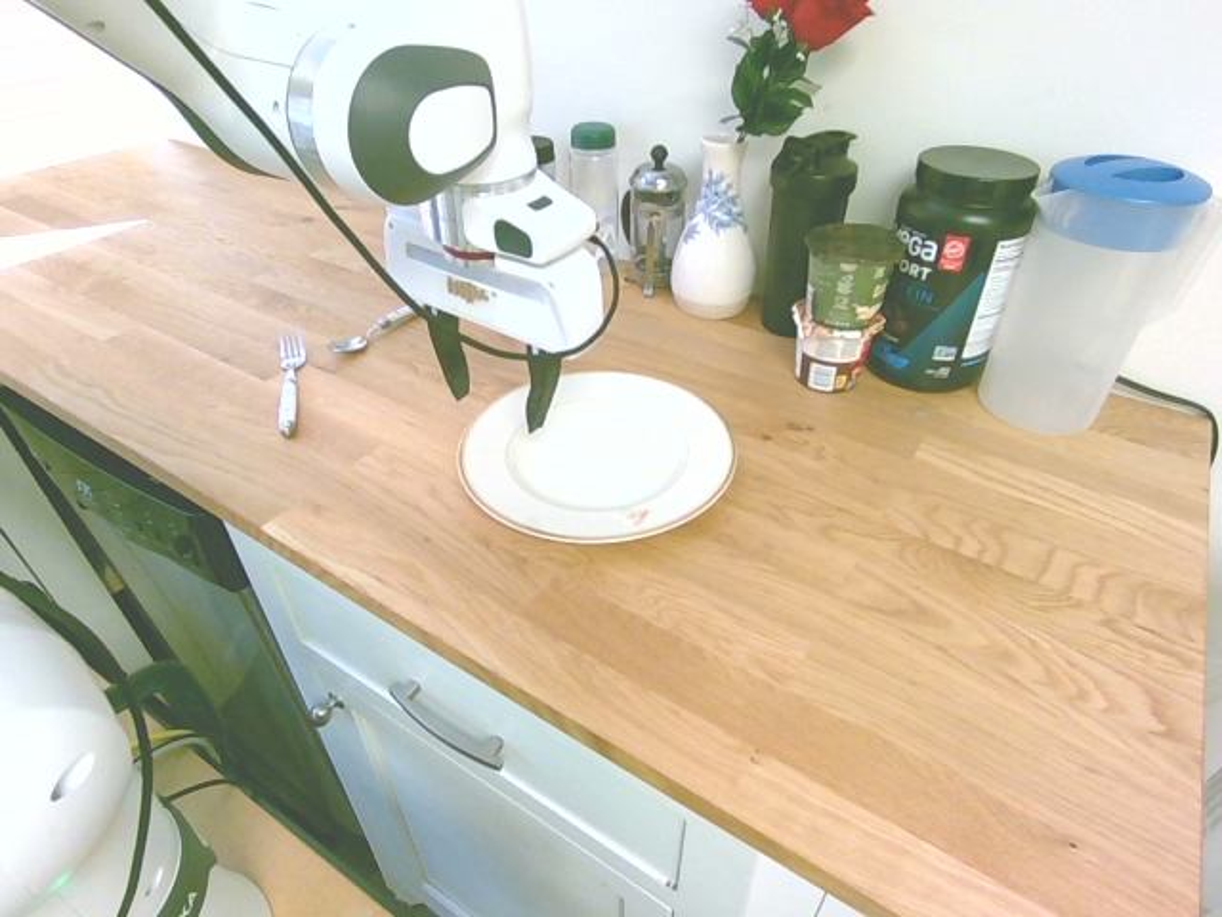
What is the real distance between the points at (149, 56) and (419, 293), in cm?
25.4
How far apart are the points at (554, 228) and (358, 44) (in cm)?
16.0
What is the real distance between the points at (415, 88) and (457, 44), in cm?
5.0
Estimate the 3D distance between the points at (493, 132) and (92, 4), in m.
0.20
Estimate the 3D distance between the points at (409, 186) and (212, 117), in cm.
12.7
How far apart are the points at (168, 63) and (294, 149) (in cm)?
7.3
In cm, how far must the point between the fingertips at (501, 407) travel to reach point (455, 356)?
6.0
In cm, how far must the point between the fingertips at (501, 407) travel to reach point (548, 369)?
8.6
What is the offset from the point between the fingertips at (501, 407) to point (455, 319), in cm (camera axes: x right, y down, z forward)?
-3.4, -7.2, -3.4
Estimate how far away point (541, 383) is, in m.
0.61
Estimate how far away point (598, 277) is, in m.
0.55
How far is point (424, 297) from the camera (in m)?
0.62
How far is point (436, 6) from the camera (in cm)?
42.3
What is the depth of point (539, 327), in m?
0.56
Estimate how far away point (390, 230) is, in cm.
60.3
